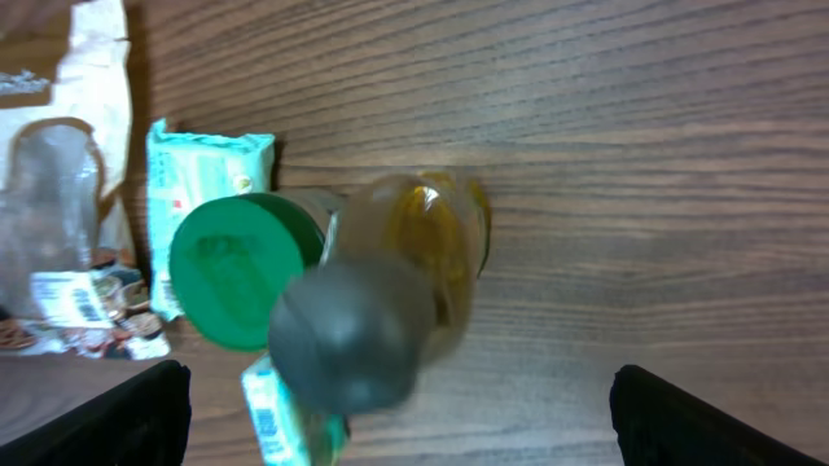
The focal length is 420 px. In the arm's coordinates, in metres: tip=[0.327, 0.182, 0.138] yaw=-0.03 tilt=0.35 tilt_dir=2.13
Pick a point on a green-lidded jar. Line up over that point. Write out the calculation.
Green-lidded jar: at (249, 240)
Going straight down, the gripper lands at: (409, 385)
Gap right in the image ≈ -0.080 m
Gap up in the image ≈ 0.020 m
Image right, in the arm's axes = (cos(yaw), sin(yaw)) = (cos(-0.03), sin(-0.03)) = (1.000, -0.030)
Image up, in the arm's axes = (-sin(yaw), cos(yaw)) = (0.030, 1.000)
Move = gap right · image right + gap up · image up = -0.080 · (1.000, -0.030) + 0.020 · (0.030, 1.000) = (-0.079, 0.022) m
New position = tip + move = (0.327, 0.182) + (-0.079, 0.022) = (0.248, 0.204) m
Distance to move = √((-0.079)² + 0.022²) = 0.082 m
Lined up before the move (within 0.02 m)? 0.082 ≥ 0.02, so no
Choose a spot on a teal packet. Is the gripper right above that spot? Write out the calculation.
Teal packet: at (303, 435)
Going straight down, the gripper lands at: (409, 385)
Gap right in the image ≈ -0.078 m
Gap up in the image ≈ -0.091 m
Image right, in the arm's axes = (cos(yaw), sin(yaw)) = (cos(-0.03), sin(-0.03)) = (1.000, -0.030)
Image up, in the arm's axes = (-sin(yaw), cos(yaw)) = (0.030, 1.000)
Move = gap right · image right + gap up · image up = -0.078 · (1.000, -0.030) + (-0.091) · (0.030, 1.000) = (-0.081, -0.089) m
New position = tip + move = (0.327, 0.182) + (-0.081, -0.089) = (0.246, 0.093) m
Distance to move = √((-0.081)² + (-0.089)²) = 0.120 m
Lined up (within 0.02 m)? 0.120 ≥ 0.02, so no
